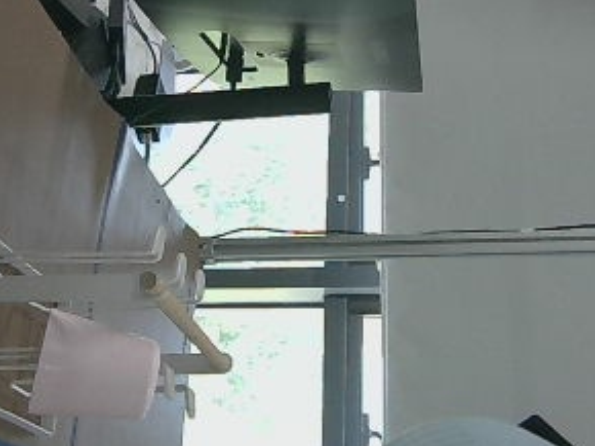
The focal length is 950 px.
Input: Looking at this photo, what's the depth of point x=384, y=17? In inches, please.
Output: 43.0
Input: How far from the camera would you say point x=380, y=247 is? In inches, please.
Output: 54.5
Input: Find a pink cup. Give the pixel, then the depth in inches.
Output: x=99, y=368, 26.1 in
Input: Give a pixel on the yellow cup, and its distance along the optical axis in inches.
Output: not in frame
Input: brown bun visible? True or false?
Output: false
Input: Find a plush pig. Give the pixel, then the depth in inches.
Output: no plush pig in this image
